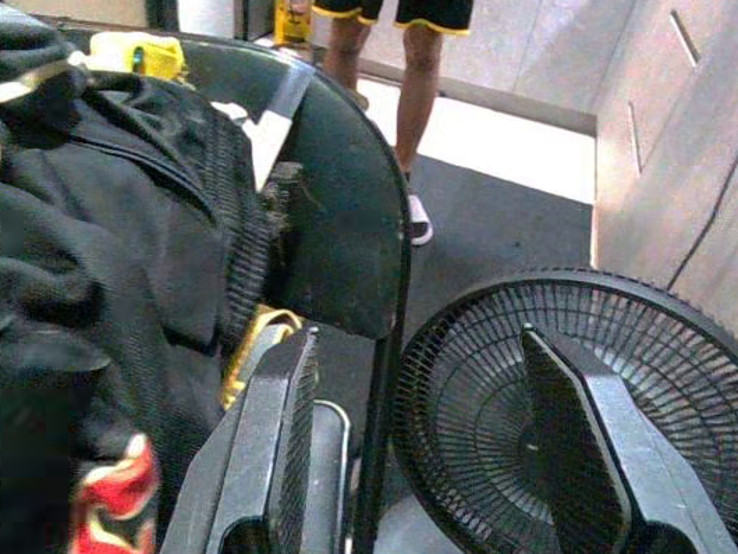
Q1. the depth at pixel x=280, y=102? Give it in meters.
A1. The camera is 0.364 meters from pixel x=280, y=102.

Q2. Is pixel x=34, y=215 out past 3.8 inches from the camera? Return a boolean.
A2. True

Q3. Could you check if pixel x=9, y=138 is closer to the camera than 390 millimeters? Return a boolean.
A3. True

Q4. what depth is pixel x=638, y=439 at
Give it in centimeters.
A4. Looks like 7.6 centimeters.

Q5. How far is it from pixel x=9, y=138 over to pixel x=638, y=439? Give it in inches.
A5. Somewhere around 7.7 inches.

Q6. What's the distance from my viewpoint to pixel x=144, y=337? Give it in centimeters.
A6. That's 15.2 centimeters.

